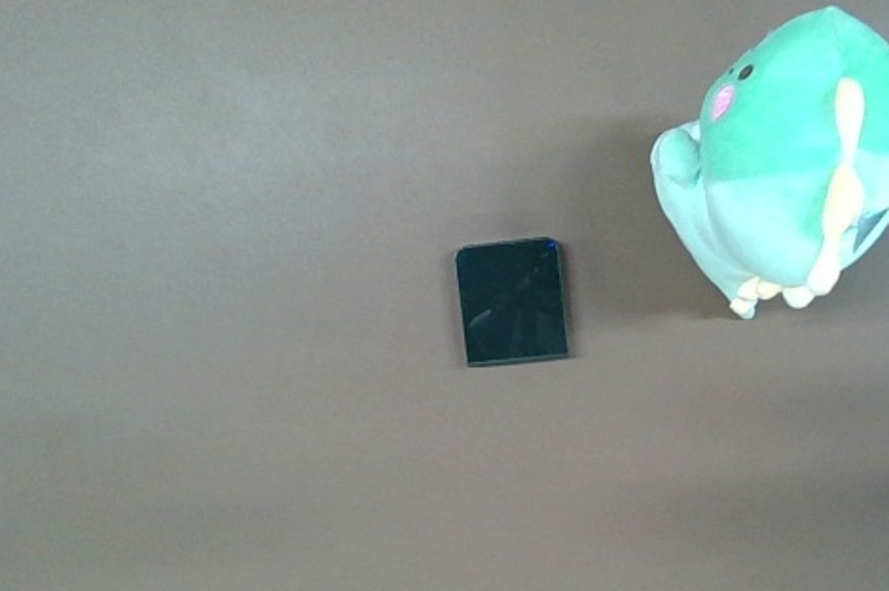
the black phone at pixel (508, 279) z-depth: 20.1 in
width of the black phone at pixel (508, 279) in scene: 2.8 in
